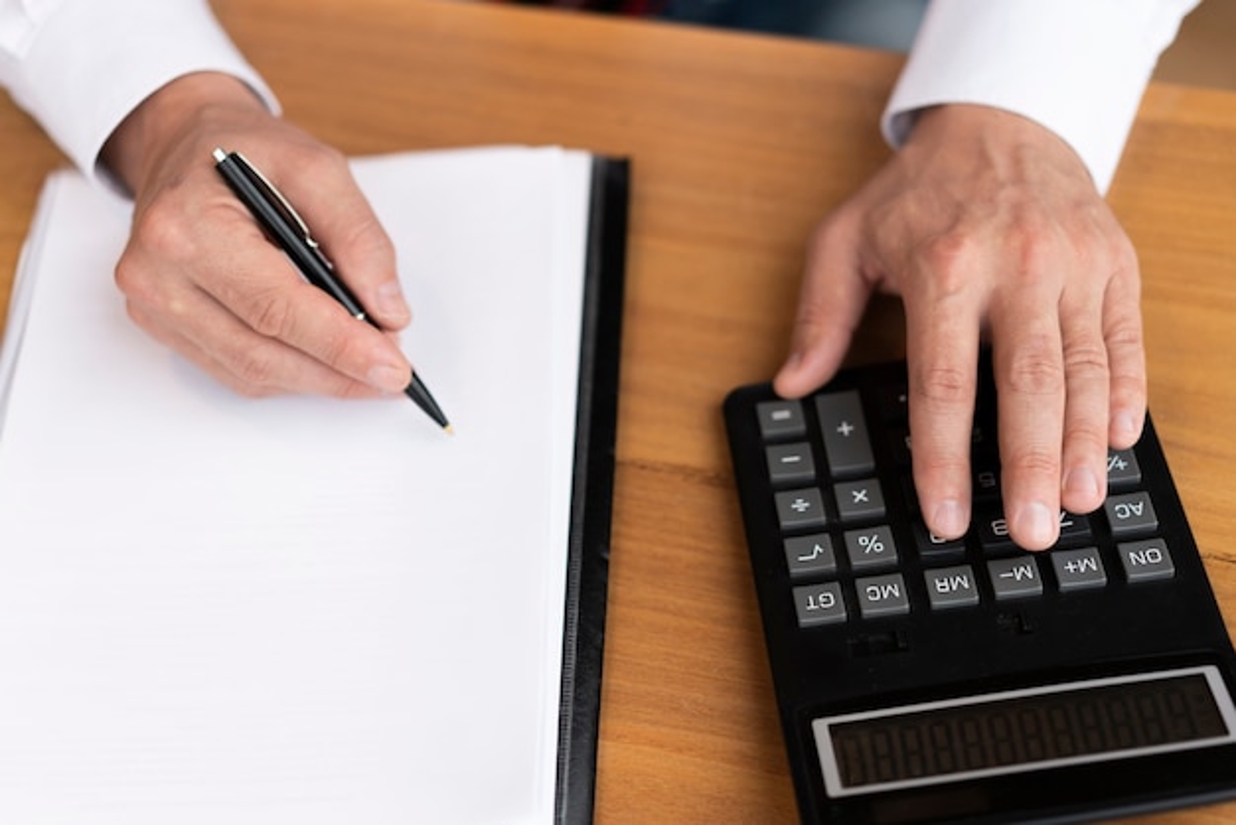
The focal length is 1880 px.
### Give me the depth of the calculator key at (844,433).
60.4 centimetres.

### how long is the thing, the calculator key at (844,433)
2.7 centimetres.

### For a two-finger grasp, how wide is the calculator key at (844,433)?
1.4 centimetres.

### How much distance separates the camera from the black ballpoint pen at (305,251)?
61.2 centimetres.

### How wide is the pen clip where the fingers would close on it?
0.5 centimetres.

